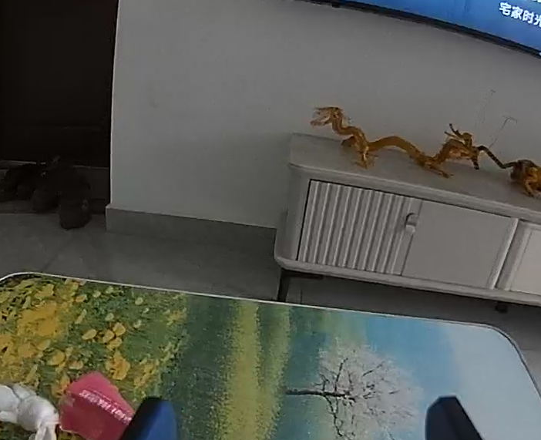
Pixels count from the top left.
- I want the depth gap: how far behind the crushed red paper packet @ (96,409) is the table @ (347,344), in inches?
= 5.7
- How far apart are the table @ (347,344) and the crushed red paper packet @ (96,409) in real space, point to point, in inches?
= 9.6
- What is the true 3D distance from the spot at (321,323) to the crumpled white paper tissue @ (19,415), in inches?
= 11.7
- How far off is the crumpled white paper tissue @ (19,415) from whoever took this picture, in inches?
= 11.1
- Need depth of the spot at (392,137) from the camera. Use inches.
= 50.8
- Let me know the depth of the spot at (394,86). Use inches.
= 51.4
